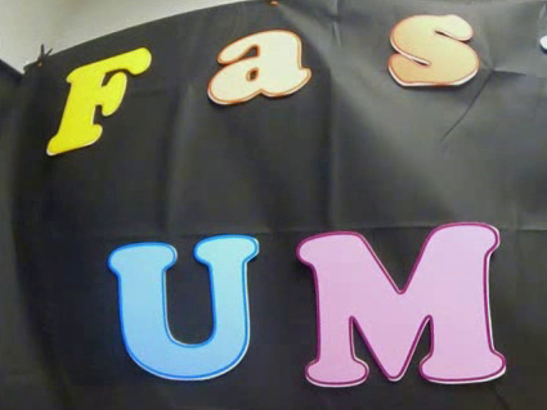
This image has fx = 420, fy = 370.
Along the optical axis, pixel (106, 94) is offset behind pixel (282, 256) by 14.4cm.
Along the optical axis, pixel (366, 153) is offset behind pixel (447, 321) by 14.8cm.
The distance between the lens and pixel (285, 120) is 83.0cm.
